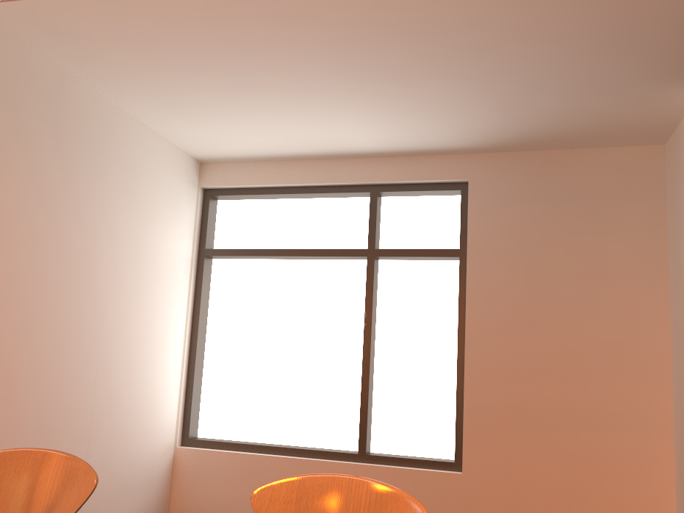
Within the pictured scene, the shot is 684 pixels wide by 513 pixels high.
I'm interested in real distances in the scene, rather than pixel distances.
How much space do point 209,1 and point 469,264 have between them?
273 cm

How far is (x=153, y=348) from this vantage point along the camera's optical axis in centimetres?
498

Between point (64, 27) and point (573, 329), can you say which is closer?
point (64, 27)

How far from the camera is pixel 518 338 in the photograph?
4745 mm

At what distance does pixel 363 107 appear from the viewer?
4313 millimetres

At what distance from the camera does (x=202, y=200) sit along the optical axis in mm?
5740

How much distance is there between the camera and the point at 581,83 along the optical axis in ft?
12.4

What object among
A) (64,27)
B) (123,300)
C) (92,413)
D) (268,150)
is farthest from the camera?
(268,150)

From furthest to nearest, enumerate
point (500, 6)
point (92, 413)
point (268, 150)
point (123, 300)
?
1. point (268, 150)
2. point (123, 300)
3. point (92, 413)
4. point (500, 6)

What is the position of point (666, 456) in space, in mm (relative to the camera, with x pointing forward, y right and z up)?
(4329, 2163, -1336)

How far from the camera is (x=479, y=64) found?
362 centimetres

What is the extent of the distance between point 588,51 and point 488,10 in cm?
69

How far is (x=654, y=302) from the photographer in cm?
452

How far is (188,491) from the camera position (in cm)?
523

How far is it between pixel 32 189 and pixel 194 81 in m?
1.15

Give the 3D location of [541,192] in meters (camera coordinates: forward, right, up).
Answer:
(4.88, 1.50, 0.48)

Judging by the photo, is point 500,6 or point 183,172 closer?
point 500,6

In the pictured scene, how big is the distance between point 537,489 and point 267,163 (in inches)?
130

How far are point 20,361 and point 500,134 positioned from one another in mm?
3419

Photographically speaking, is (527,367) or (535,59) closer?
(535,59)

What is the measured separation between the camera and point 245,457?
5.16m

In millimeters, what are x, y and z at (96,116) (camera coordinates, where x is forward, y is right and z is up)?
(4281, -1607, 917)

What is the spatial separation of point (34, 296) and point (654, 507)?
4.13 m
